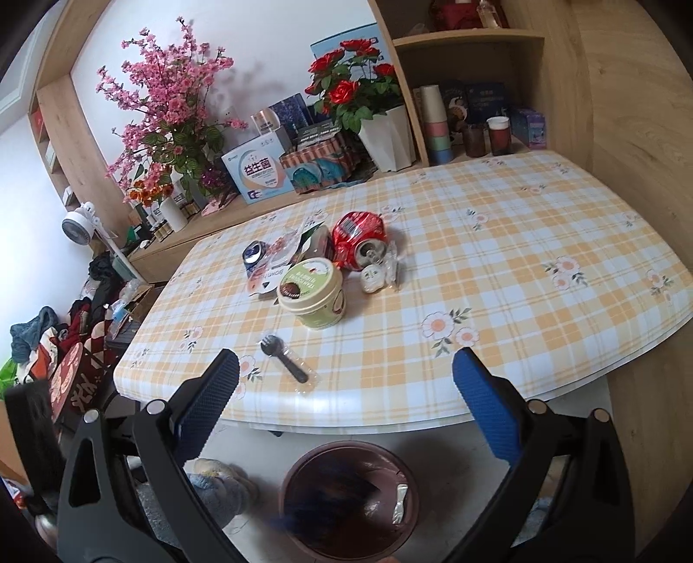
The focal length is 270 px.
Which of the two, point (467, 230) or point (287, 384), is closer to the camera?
point (287, 384)

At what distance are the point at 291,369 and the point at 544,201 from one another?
519mm

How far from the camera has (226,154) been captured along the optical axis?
0.873 metres

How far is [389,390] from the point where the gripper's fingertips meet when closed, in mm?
160

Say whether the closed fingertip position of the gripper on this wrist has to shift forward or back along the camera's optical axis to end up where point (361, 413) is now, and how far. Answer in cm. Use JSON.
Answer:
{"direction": "forward", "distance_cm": 12.8}

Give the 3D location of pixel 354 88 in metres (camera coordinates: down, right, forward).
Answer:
(-0.458, 0.017, 0.529)

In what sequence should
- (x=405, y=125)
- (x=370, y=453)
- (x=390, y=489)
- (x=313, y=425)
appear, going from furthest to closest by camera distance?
(x=405, y=125)
(x=390, y=489)
(x=370, y=453)
(x=313, y=425)

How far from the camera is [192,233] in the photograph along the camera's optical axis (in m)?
1.103

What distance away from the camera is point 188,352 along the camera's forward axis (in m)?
0.413

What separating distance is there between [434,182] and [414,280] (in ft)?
1.025

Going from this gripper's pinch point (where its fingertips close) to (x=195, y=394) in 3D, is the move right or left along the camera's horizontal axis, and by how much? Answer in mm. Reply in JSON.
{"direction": "left", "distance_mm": 52}

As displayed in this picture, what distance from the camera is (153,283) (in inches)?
60.30

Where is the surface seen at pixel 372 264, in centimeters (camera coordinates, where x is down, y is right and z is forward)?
(-1.9, 3.7, 39.6)

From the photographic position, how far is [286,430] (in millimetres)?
284

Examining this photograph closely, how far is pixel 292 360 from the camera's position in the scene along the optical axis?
1.086 feet

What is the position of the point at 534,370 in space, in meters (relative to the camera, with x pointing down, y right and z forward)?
(0.095, 0.192, 0.213)

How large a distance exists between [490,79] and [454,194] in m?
0.628

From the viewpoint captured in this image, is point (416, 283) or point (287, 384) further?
point (416, 283)

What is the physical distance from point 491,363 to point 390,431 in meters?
0.129

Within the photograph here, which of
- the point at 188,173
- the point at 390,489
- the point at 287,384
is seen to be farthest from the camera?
the point at 188,173

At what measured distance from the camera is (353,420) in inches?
10.09

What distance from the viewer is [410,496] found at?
0.321m

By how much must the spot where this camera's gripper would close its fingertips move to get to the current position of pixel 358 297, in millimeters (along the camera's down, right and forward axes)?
(-9, 15, 247)

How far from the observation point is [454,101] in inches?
26.43

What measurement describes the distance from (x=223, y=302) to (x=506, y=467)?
30.44 inches

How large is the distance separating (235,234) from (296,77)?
71.1 centimetres

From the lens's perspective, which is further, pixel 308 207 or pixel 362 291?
pixel 308 207
